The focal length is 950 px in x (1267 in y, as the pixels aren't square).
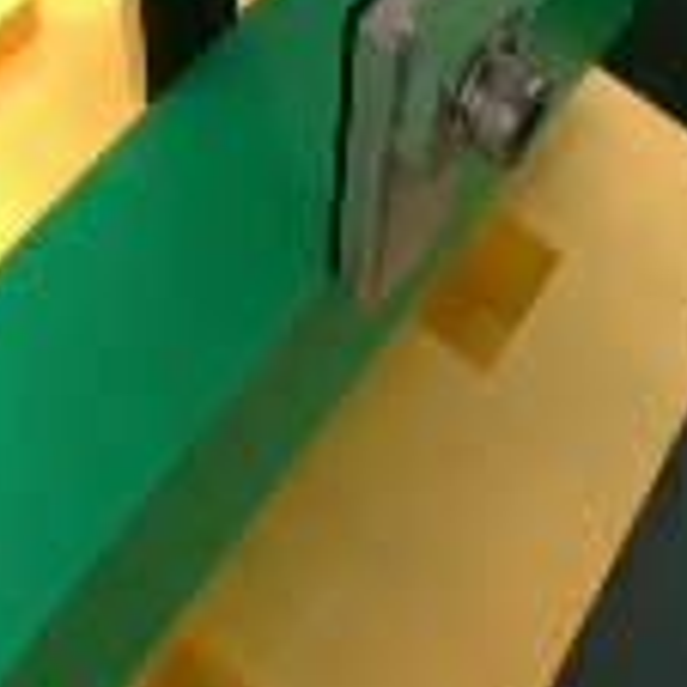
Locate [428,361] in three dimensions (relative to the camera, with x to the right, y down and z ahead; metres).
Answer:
(0.017, 0.003, 0.201)

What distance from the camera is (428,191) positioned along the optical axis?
5.05 inches

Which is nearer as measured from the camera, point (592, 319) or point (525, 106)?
point (525, 106)

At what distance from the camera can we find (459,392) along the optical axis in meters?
0.199

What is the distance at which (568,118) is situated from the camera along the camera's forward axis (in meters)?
0.238

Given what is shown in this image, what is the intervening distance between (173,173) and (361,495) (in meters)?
0.068

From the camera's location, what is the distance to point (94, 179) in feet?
0.453

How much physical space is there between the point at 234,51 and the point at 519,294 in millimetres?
106

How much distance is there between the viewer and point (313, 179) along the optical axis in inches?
5.66

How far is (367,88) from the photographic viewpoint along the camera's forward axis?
110mm

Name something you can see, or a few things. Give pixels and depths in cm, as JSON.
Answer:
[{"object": "board", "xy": [501, 544], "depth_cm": 18.6}, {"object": "bar", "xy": [15, 574], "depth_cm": 11.2}]

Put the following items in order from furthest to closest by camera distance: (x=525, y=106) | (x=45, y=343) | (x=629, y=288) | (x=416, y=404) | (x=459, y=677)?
1. (x=629, y=288)
2. (x=416, y=404)
3. (x=459, y=677)
4. (x=45, y=343)
5. (x=525, y=106)

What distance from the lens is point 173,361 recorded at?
0.127 metres

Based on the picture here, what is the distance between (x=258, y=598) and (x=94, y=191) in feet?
0.223

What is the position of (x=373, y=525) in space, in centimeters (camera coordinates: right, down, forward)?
(0.5, 2.6, 18.4)

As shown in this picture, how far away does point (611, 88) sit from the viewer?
0.804ft

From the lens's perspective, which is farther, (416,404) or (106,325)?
(416,404)

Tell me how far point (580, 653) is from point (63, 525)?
0.519ft
